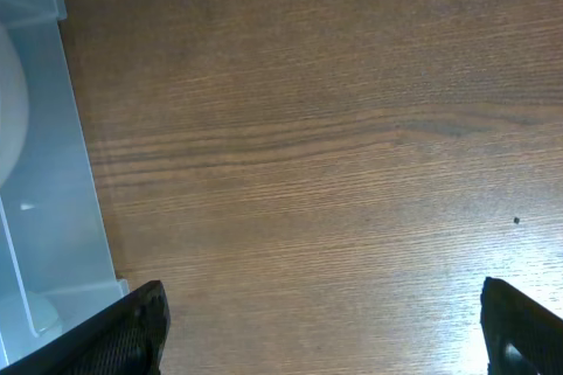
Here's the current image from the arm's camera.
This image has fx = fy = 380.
Question: Is the gripper going to be short of the container located at (32, 280) even after moving 10 inches in the direction it points?
Answer: No

Question: Is the gripper more to the left than the container located at (32, 280) is?
Answer: No

